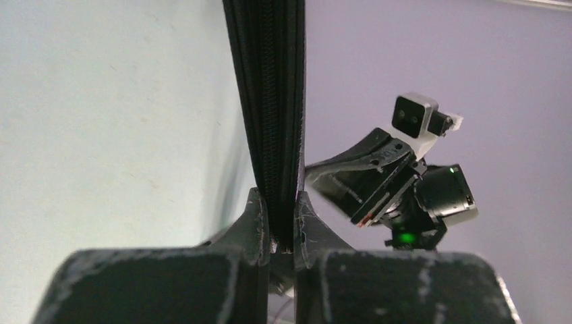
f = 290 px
Input: Out of the point at (225,42) and the point at (191,32), which is closer in?
[A] the point at (191,32) [B] the point at (225,42)
Output: A
Input: Of the point at (235,182) and the point at (272,55), which sits deeper in the scene?
[A] the point at (235,182) [B] the point at (272,55)
Output: A
Input: what is distance of the point at (463,214) to the camera
[A] 69.5 cm [B] 35.6 cm [C] 9.3 cm [D] 18.2 cm
Output: B
Input: Need the closer of the point at (537,80) and the point at (17,55) to the camera.
[A] the point at (17,55) [B] the point at (537,80)
Output: A
